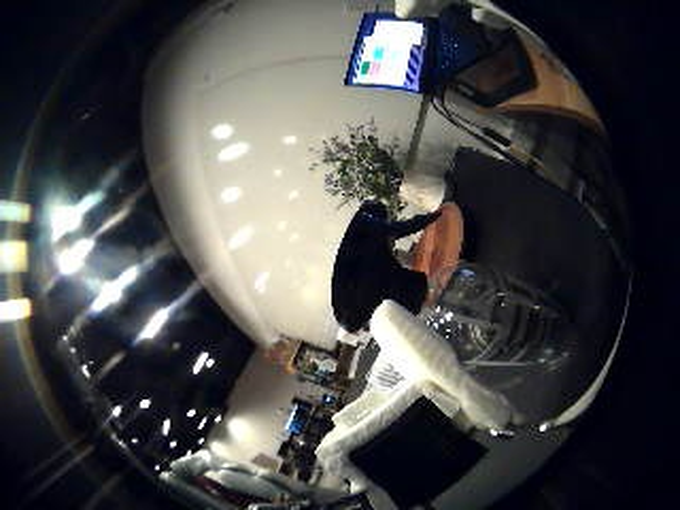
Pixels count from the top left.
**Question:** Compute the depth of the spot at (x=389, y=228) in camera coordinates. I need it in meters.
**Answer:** 0.096 meters

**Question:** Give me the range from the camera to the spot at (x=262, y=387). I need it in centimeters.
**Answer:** 412.9 centimeters

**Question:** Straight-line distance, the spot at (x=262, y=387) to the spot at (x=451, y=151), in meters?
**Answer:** 6.981 meters

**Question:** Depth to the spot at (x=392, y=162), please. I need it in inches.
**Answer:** 17.2 inches

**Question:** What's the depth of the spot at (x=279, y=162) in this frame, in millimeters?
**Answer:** 737 millimeters

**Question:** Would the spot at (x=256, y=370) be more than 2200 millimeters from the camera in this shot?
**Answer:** Yes

